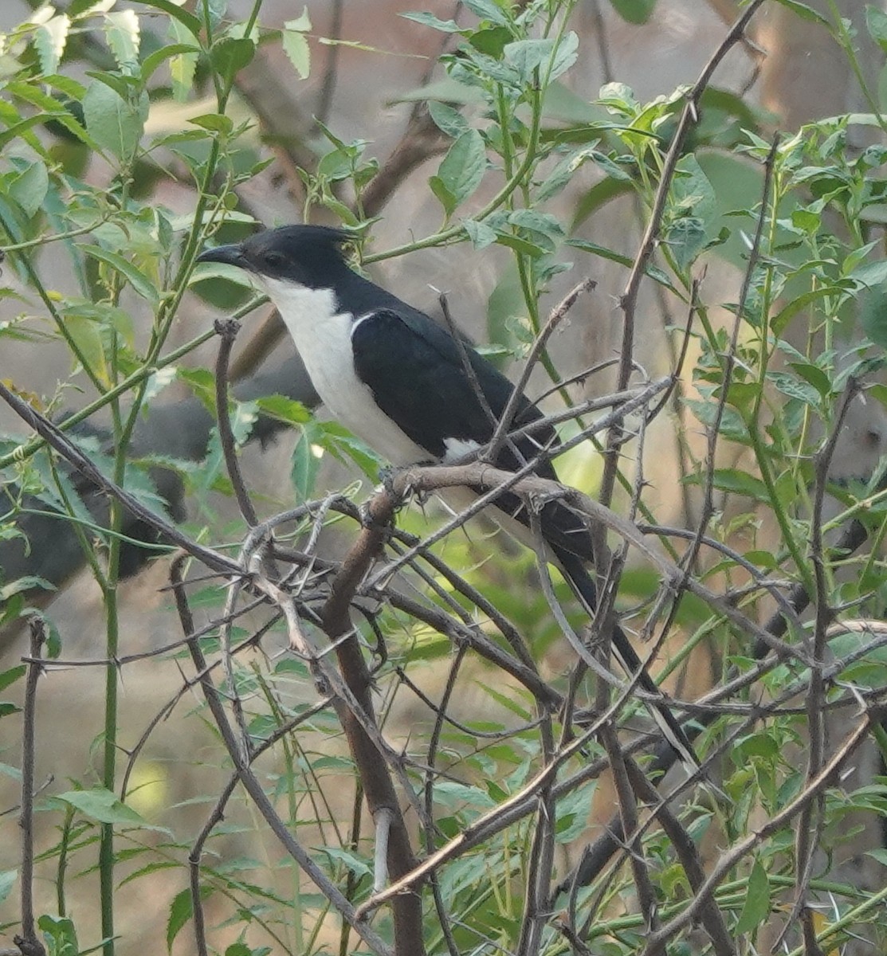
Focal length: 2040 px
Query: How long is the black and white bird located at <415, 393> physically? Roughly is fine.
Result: Approximately 0.30 meters.
